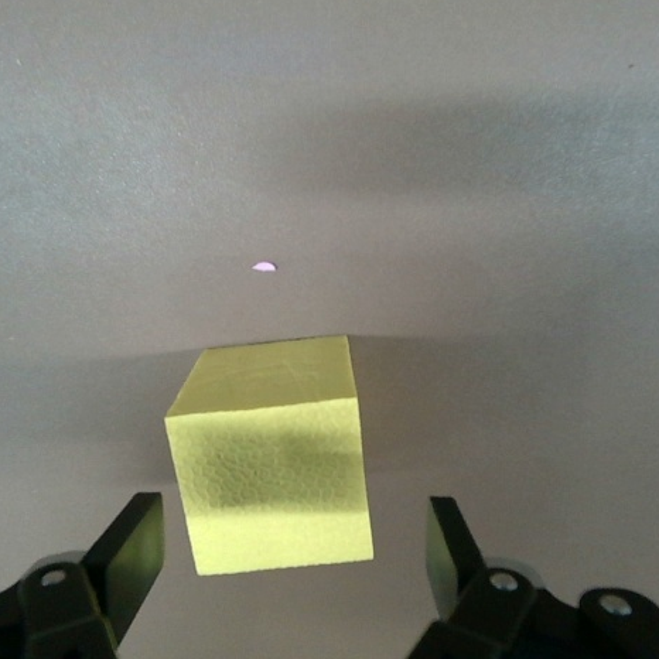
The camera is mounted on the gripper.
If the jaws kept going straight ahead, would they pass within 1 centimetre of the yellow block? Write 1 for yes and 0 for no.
0
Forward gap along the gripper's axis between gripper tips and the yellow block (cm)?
About 1.0 centimetres
